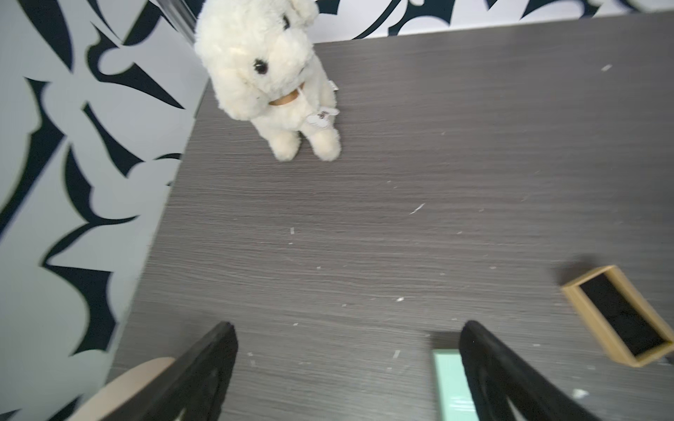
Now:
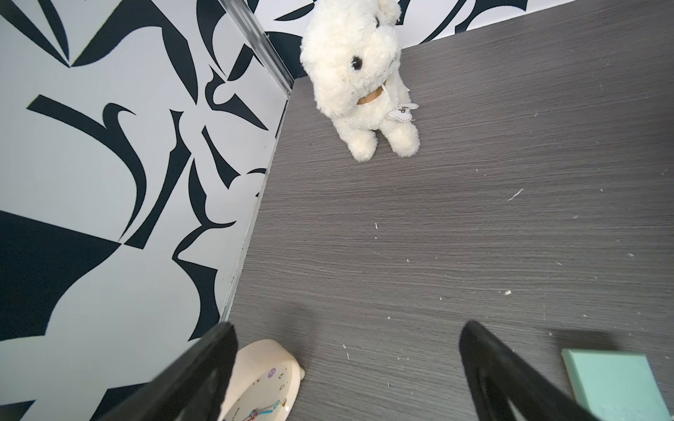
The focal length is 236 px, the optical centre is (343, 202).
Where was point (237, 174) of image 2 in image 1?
[139, 160]
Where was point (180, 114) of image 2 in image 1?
[45, 84]
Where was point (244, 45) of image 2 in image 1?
[149, 2]
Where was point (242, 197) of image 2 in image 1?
[147, 187]
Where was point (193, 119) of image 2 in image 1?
[67, 92]
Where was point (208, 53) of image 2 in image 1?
[90, 7]
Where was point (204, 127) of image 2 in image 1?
[87, 103]
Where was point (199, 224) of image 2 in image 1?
[82, 222]
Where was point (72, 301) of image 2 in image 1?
out of view
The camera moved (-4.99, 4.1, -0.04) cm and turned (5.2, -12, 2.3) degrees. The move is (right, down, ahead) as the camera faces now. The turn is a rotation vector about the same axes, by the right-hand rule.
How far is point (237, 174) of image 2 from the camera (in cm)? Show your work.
In image 1: (139, 160)
Lens distortion: small
With the camera's turn undone = (139, 160) rotated by (-5.2, 12, -2.3) degrees = (214, 192)
Disparity in x = 214 − 237 = -23 px
Pixels from centre = 214 − 343 = -129 px
Depth = (focal length × move right − pixels from centre × move ahead) / disparity = (236 × (-4.99) − (-129) × (-0.04)) / (-23) = (-1177.64 − 5.16) / (-23) = -1182.8 / (-23) = 51.4 cm
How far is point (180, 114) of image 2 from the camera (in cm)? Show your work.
In image 1: (45, 84)
Lens distortion: small, but non-square pixels can throw off triangulation
Depth ≈ 40.9 cm
